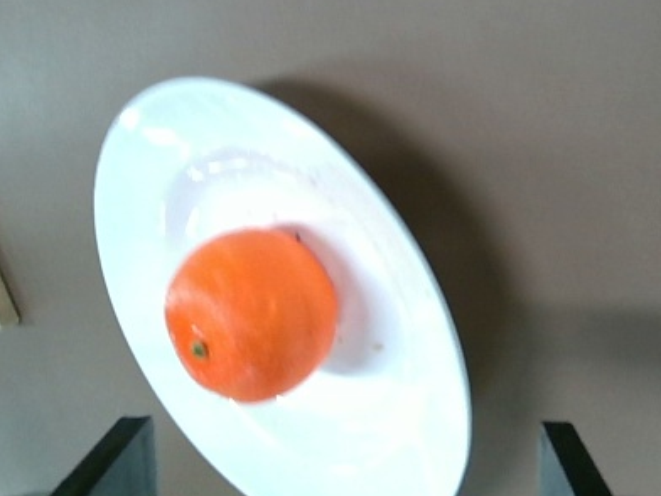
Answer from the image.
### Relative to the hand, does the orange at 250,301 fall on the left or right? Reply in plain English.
Aligning the TCP with the orange at 250,301 requires a shift to the left.

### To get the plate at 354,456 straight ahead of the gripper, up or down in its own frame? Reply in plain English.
For pointing at the plate at 354,456, the required vertical shift in gripper coordinates is down.

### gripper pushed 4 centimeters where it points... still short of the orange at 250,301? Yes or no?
Yes.

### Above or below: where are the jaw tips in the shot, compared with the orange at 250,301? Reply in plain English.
The jaw tips appear below the orange at 250,301 in the shot.

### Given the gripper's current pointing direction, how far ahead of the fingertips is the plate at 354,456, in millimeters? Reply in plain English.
Along the gripper's pointing direction, the plate at 354,456 lies ahead of the fingertips by 124 millimeters.

